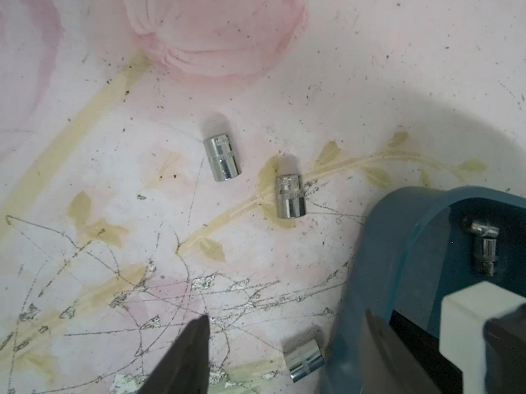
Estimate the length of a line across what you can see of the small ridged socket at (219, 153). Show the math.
Actual span ≈ 2.5 cm
Edge pixels: (214, 136), (228, 178)
Apparent span = √((228 - 214)² + (178 - 136)²) = 44 px
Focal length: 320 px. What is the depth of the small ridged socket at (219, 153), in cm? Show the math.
Distance = focal length × actual span / apparent span = 320 × 2.5 / 44 = 18.2 cm
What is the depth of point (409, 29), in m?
0.24
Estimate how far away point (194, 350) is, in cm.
8.3
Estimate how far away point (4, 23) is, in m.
0.17
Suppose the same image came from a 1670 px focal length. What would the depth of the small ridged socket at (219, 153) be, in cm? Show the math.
Distance = focal length × actual span / apparent span = 1670 × 2.5 / 44 = 94.9 cm
